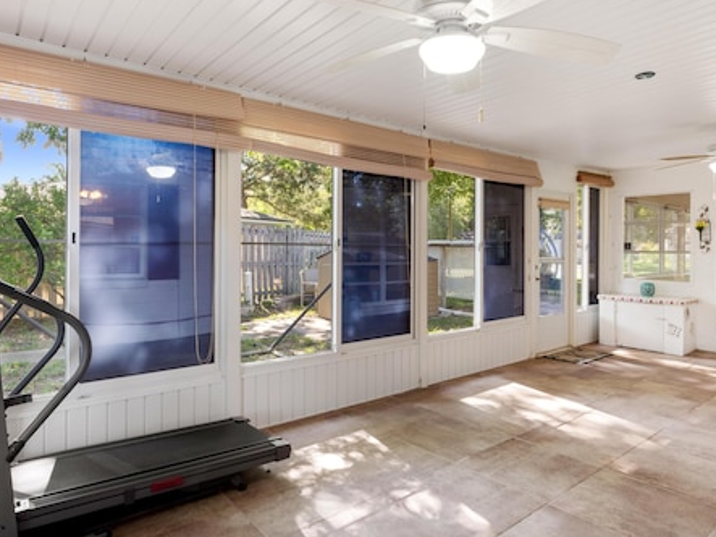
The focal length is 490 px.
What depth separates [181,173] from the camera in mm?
3258

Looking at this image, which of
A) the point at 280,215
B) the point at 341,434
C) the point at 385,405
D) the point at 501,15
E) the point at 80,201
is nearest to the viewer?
the point at 501,15

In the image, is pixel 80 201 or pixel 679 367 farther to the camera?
pixel 679 367

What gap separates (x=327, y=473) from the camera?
2.99m

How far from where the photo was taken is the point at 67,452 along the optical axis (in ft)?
9.09

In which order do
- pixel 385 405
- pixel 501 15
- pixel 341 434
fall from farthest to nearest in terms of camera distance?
pixel 385 405, pixel 341 434, pixel 501 15

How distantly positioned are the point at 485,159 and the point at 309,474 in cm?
357

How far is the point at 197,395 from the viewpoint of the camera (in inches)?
132

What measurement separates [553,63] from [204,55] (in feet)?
6.93

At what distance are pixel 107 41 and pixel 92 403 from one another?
208cm

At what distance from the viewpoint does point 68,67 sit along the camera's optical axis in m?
2.72

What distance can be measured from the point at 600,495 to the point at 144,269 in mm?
2988

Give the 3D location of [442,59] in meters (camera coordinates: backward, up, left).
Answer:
(-1.90, 0.83, -0.33)

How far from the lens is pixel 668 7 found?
2243mm

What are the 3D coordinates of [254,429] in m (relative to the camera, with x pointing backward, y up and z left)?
(-3.20, -1.03, 0.66)

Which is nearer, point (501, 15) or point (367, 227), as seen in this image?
point (501, 15)

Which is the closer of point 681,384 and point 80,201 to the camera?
point 80,201

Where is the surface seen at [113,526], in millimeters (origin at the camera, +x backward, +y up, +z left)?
(-2463, -1255, 1190)

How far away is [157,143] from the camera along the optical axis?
3160mm

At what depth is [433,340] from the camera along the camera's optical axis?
4.83 meters

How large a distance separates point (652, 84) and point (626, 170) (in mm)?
4034

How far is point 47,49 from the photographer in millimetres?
2712

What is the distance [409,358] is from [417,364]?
5.1 inches
